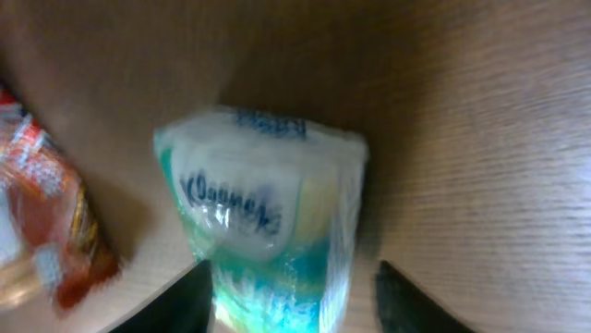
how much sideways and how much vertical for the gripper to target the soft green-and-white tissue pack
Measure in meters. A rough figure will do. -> left by 0.01, up by 0.04
